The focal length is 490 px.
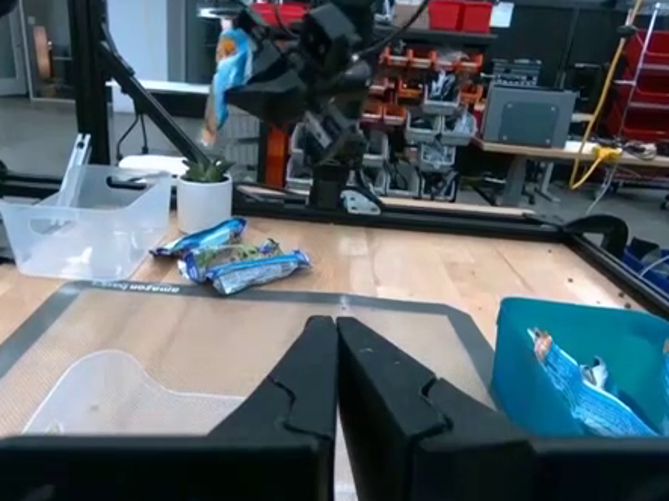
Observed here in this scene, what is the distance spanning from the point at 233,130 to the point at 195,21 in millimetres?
1971

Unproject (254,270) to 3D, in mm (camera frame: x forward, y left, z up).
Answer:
(536, 90, -22)

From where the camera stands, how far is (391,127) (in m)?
2.345

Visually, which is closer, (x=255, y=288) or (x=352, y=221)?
(x=255, y=288)

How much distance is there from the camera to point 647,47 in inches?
145.45

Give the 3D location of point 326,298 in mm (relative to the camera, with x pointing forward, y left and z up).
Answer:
(536, 10, -52)

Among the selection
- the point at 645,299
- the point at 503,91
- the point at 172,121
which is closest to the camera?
the point at 645,299

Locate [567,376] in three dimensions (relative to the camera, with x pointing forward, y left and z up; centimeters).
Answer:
(35.3, -16.0, -8.8)

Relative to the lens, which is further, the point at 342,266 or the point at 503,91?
the point at 503,91

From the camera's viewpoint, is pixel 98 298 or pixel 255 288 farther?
pixel 255 288

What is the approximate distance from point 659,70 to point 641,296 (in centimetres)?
391.5

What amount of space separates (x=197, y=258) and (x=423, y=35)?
1.947 m

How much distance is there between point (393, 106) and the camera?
231.1 cm

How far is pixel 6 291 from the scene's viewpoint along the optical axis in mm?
466

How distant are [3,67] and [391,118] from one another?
3.587 metres

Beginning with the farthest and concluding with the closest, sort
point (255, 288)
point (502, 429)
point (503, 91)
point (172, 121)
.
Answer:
point (503, 91) > point (172, 121) > point (255, 288) > point (502, 429)

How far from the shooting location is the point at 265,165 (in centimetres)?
285.3

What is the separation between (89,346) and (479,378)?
338 millimetres

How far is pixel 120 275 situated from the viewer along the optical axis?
51.7 centimetres

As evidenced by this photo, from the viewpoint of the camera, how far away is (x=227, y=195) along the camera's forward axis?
67.3cm

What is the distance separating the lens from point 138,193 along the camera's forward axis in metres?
0.685

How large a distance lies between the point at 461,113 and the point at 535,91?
324 mm

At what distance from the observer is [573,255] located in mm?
755
